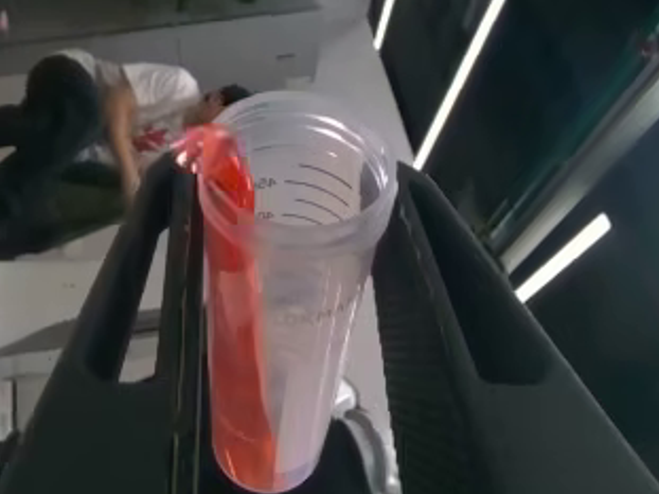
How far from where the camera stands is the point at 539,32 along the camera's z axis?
4.370m

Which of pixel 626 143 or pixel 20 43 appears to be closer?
pixel 20 43

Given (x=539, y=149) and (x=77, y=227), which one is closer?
(x=77, y=227)

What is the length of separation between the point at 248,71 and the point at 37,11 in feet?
3.538

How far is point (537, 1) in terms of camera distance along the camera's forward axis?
437.6 cm

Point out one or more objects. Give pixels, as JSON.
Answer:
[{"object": "tube wall", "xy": [242, 327]}]

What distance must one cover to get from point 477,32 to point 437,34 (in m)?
0.283

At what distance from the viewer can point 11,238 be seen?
2160 mm

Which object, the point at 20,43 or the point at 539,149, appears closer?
the point at 20,43

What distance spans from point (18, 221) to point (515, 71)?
3450 millimetres

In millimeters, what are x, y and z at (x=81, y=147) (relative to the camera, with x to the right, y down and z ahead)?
(-777, -311, 2063)

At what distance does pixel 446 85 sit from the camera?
4.848 meters

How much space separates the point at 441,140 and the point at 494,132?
0.361m

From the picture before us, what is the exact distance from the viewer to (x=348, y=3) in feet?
13.718

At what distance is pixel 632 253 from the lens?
13.651 ft

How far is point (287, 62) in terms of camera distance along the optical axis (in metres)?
3.516

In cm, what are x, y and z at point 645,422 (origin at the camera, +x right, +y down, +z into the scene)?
(178.6, 100.1, 428.4)

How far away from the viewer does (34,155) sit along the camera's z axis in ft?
6.654
